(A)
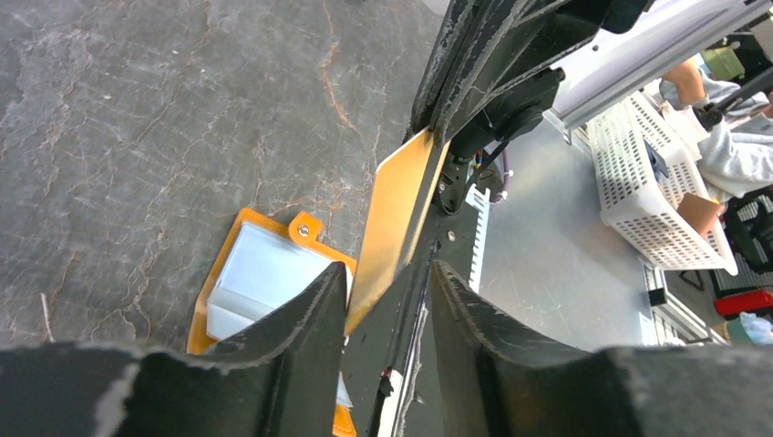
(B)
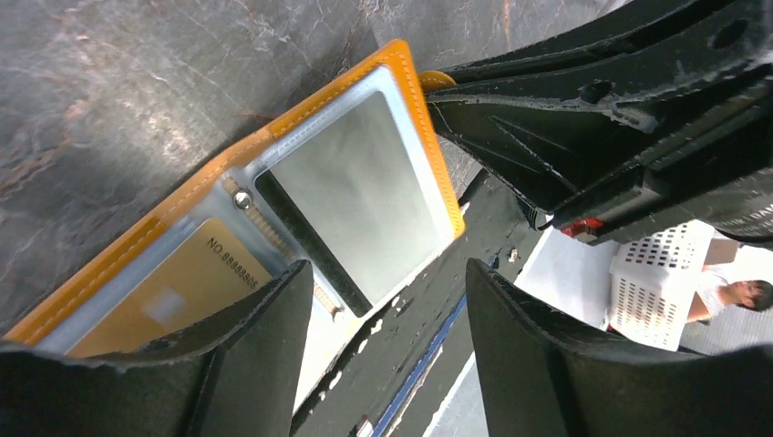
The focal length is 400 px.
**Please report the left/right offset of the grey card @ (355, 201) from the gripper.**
left by 1.2 cm

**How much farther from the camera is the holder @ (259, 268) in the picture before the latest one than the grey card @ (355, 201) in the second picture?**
12.3 cm

